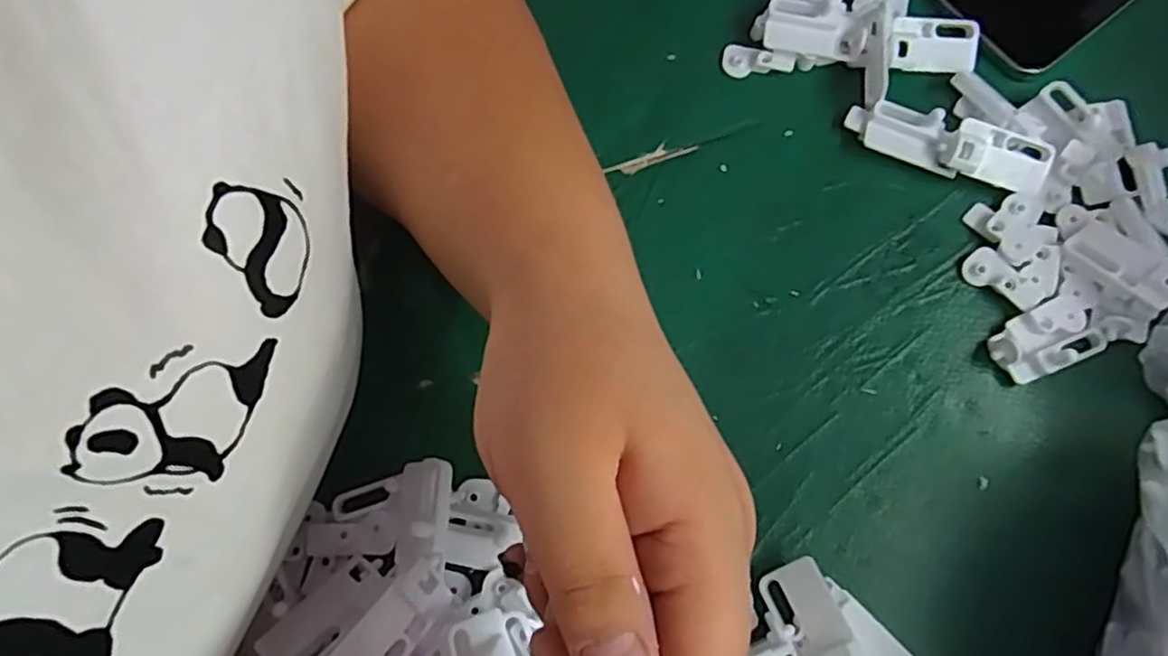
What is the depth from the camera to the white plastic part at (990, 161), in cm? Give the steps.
Opposite edges: (946, 140), (1048, 173)
Real size across the line of sight ~ 5.0 cm
Size in the image = sqrt((1048 - 946)**2 + (173 - 140)**2) = 107 px
Focal length ~ 700 px
Depth = focal length * real size / size in the image = 700 * 5.0 / 107 = 32.7 cm
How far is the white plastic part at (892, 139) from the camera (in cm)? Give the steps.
Opposite edges: (848, 111), (955, 176)
Real size across the line of sight ~ 5.9 cm
Size in the image = sqrt((955 - 848)**2 + (176 - 111)**2) = 125 px
Depth = focal length * real size / size in the image = 700 * 5.9 / 125 = 33.0 cm
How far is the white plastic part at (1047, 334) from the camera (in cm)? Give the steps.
Opposite edges: (989, 355), (1090, 305)
Real size across the line of sight ~ 5.0 cm
Size in the image = sqrt((1090 - 989)**2 + (355 - 305)**2) = 113 px
Depth = focal length * real size / size in the image = 700 * 5.0 / 113 = 31.0 cm
